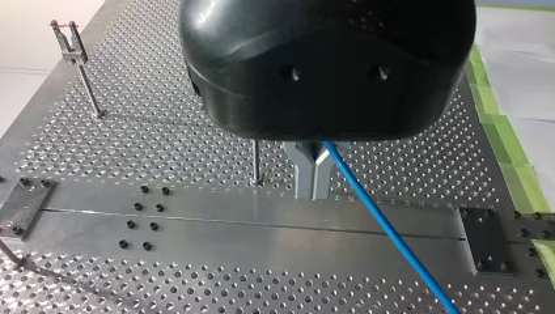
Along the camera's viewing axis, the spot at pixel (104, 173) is 59.3 centimetres out.
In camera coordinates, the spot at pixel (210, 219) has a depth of 54.4 centimetres.
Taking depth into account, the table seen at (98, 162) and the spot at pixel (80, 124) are 10.0 centimetres apart.
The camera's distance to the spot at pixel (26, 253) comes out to 50.0 centimetres.
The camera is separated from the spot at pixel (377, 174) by 60.8 centimetres.
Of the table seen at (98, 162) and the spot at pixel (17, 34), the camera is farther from the spot at pixel (17, 34).
